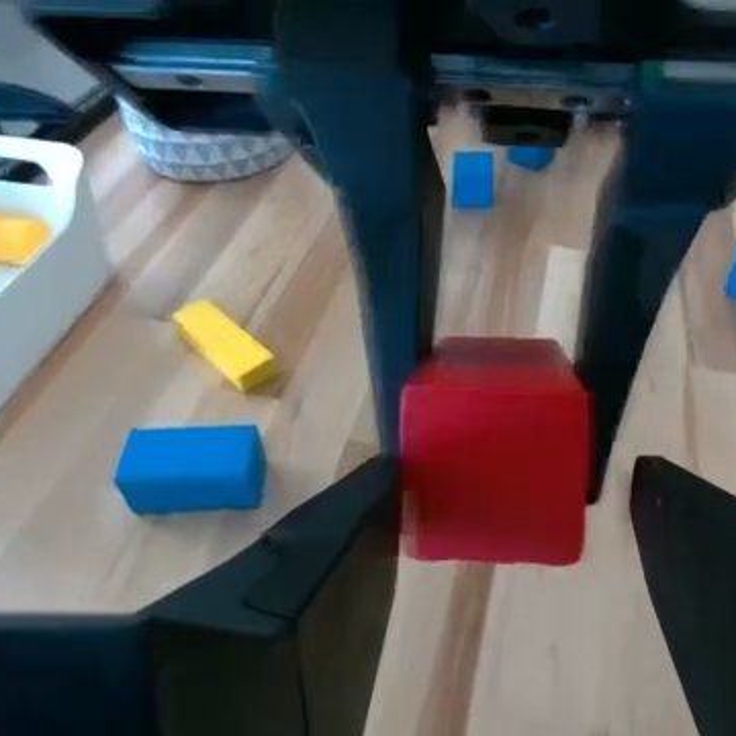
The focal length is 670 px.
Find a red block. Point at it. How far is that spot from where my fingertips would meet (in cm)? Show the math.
Where the fingertips would meet: at (529, 490), depth: about 11.0 cm
Red block: at (493, 397), depth: about 10.5 cm
Forward = object depth - fingertip depth = 10.5 - 11.0 = -0.5 cm
Right of the fingertips: about -0.6 cm
Down from the fingertips: about -1.5 cm
Straight-line distance = sqrt(forward^2 + right^2 + down^2) = sqrt((-0.5)^2 + (-0.6)^2 + (-1.5)^2) = 1.7 cm
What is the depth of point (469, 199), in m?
0.505
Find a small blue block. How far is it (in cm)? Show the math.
Pixel: (475, 162)
Opposite edges: (473, 152), (473, 207)
Span in the image = 207 - 152 = 55 px
Physical span: about 4.1 cm
Distance = focal length * physical span / span in the image = 670 * 4.1 / 55 = 49.9 cm
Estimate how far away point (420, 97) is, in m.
0.110
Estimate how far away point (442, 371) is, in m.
0.116
